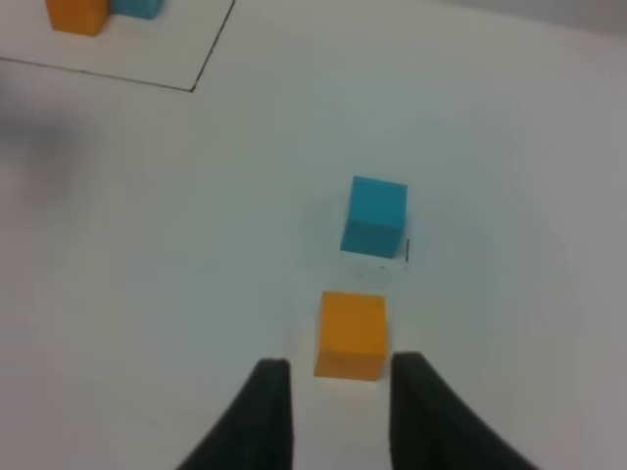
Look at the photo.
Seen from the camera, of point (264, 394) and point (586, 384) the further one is point (586, 384).
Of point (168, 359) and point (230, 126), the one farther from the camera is point (230, 126).
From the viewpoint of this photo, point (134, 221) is 43.4 centimetres away.
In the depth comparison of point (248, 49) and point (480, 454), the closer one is point (480, 454).
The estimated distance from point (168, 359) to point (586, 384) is 27.1 centimetres.
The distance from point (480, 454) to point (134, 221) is 38.7 centimetres.
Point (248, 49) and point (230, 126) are 11.3 centimetres apart.
